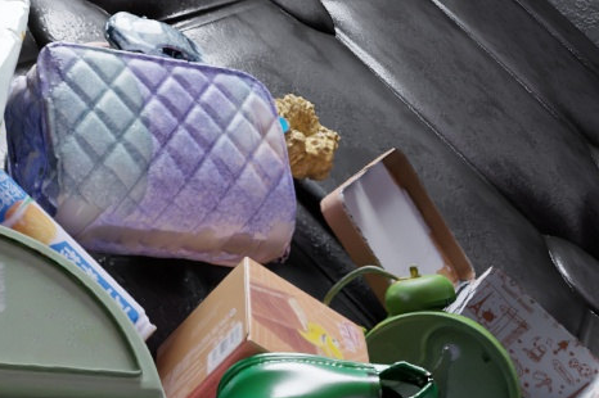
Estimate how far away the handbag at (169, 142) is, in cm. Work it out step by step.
Edge pixels: (7, 158), (289, 158)
Physical size ≈ 18.7 cm
Apparent size = 289 − 7 = 282 px
Focal length ≈ 1180 px
Distance from the camera = focal length × physical size / apparent size = 1180 × 18.7 / 282 = 78.2 cm
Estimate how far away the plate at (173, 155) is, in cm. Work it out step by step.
Edge pixels: (161, 56), (161, 258)
Physical size ≈ 15.8 cm
Apparent size = 258 − 56 = 202 px
Distance from the camera = focal length × physical size / apparent size = 1180 × 15.8 / 202 = 92.3 cm
